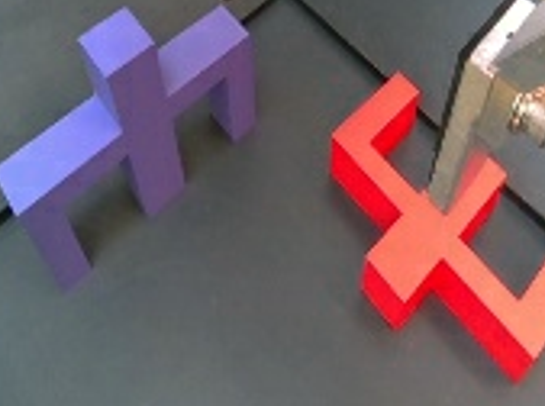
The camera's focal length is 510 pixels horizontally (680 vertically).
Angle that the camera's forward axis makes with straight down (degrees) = 33
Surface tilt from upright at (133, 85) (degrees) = 0
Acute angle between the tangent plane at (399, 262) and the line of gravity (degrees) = 89
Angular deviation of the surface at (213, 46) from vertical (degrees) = 89
